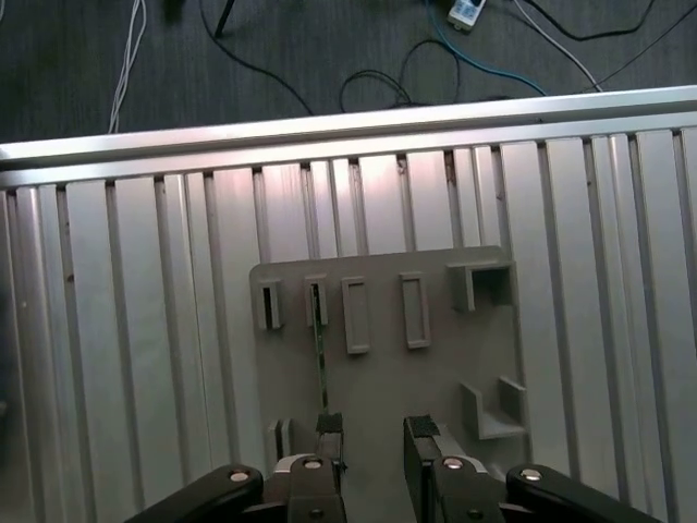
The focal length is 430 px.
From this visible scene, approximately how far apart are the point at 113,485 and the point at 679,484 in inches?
18.33

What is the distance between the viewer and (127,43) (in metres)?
1.179

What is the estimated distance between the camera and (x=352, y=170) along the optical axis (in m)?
0.360

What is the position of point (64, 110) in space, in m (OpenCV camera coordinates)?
(-0.774, -0.432, 1.171)

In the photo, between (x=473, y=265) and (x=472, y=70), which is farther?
(x=472, y=70)

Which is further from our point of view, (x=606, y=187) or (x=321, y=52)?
(x=321, y=52)

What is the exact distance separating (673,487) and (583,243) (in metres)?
0.218

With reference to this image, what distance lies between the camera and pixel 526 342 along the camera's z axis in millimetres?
356

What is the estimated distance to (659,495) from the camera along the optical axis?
1.173 feet

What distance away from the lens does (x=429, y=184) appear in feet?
1.173

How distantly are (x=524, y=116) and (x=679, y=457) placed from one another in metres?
0.315

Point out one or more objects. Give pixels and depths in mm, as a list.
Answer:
- slatted metal table [131,327]: 346 mm
- grey holder plate [437,380]: 346 mm

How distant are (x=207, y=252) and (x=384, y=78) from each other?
3.323ft

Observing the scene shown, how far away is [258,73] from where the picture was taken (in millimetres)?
1183

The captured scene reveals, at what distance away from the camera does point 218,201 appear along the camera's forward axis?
1.155 ft

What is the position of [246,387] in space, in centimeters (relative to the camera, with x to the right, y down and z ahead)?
(-8.1, 9.6, 34.8)

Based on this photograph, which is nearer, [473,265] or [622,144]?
[473,265]

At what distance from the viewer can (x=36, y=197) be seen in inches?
13.63
